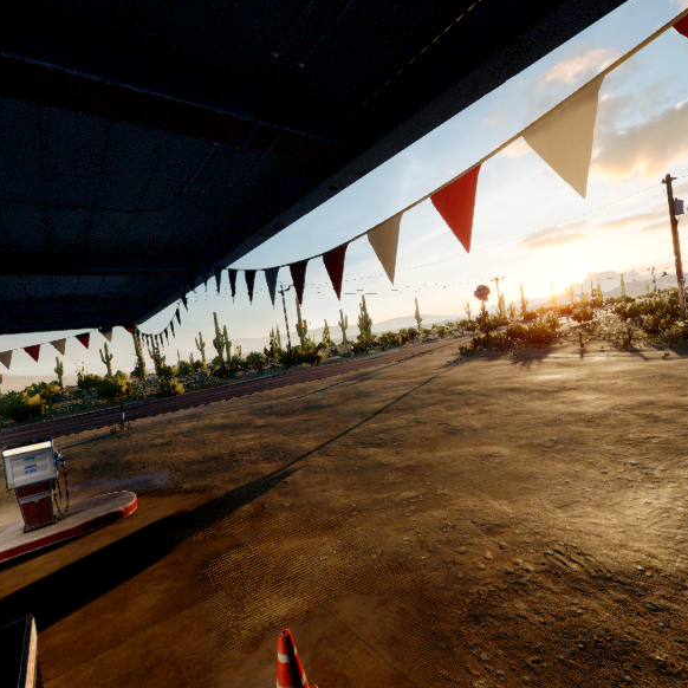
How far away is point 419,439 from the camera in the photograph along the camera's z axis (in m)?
9.50

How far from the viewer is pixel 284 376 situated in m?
28.7

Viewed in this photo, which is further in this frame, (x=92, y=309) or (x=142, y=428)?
(x=142, y=428)

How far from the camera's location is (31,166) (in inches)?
106

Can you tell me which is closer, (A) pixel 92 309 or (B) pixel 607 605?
(B) pixel 607 605

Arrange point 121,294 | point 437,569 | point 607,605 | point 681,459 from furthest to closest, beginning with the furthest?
point 121,294 → point 681,459 → point 437,569 → point 607,605

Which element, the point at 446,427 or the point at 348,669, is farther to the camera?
the point at 446,427

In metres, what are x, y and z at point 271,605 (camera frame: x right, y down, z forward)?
(-0.82, 2.98, 4.29)

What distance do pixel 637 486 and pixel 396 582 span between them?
4.14 meters

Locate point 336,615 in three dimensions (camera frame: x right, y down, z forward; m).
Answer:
(-0.07, 2.83, 3.91)

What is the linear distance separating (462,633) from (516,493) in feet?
9.95

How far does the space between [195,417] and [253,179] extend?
47.9 feet

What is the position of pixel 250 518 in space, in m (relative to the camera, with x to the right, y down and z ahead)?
(-1.63, 3.07, 6.65)

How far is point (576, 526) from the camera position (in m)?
4.77

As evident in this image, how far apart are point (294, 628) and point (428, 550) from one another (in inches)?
74.1

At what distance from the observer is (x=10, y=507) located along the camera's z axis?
8824 mm

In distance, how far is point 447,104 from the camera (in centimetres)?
204

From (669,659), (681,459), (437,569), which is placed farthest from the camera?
(681,459)

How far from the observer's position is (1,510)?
873cm

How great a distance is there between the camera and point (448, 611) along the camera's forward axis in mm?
3763

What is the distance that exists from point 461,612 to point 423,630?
0.45 metres

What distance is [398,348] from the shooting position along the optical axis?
44055mm

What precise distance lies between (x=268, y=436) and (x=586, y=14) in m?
11.8
